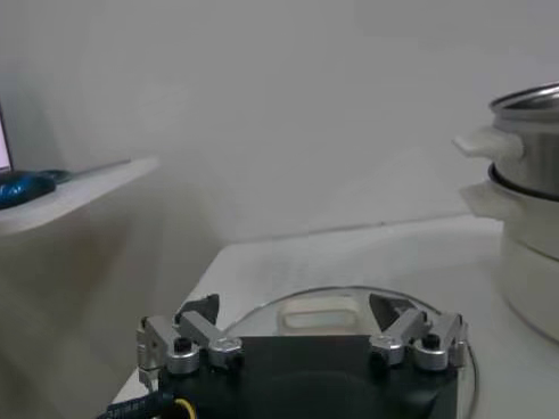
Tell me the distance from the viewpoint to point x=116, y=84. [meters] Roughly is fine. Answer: I'd estimate 0.72 meters.
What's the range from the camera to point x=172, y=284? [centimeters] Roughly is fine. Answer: I'd estimate 84 centimeters.
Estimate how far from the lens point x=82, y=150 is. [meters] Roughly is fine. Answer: It's roughly 0.77 meters from the lens.
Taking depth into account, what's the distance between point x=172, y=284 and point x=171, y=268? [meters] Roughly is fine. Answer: Around 0.04 meters, point to point.
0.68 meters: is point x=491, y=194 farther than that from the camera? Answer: No.
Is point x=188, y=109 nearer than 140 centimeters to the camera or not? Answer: Yes.
